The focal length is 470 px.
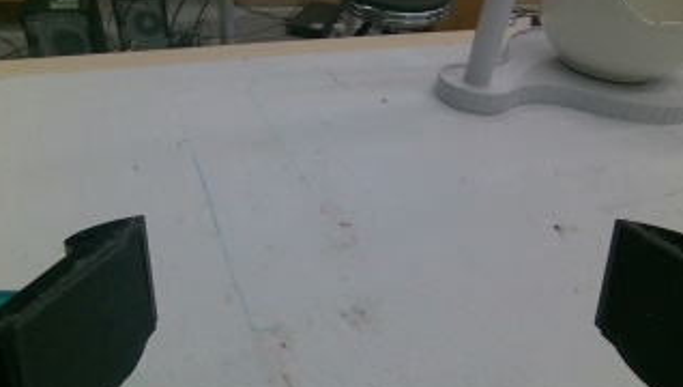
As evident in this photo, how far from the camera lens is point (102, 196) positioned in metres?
0.234

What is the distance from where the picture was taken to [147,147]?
27.3 centimetres

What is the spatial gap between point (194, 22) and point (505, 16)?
2.141 meters

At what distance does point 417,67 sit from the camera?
0.406m

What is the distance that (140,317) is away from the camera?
84 millimetres

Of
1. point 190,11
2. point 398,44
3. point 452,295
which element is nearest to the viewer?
point 452,295

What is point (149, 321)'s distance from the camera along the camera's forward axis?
8.7 cm

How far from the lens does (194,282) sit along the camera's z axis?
0.198m

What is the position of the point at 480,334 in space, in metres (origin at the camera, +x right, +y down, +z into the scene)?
(0.057, 0.058, 0.192)

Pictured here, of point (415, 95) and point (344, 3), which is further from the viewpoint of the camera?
point (344, 3)

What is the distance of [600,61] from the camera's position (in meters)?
0.365

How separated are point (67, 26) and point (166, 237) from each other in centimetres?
133.2

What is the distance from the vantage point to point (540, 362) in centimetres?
18.4

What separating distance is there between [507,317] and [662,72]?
280mm

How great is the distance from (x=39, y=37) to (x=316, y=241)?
4.574 ft

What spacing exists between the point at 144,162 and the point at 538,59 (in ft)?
1.092

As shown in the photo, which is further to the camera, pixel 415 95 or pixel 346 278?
pixel 415 95

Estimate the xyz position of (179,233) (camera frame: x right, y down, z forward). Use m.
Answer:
(-0.078, 0.019, 0.220)

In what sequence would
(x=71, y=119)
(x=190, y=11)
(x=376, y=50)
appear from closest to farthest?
(x=71, y=119)
(x=376, y=50)
(x=190, y=11)

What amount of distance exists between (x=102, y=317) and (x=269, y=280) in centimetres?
13.3

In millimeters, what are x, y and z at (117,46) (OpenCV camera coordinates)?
(-778, -509, 1607)

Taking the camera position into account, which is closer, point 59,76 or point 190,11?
point 59,76

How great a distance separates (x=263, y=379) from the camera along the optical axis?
16.6 cm
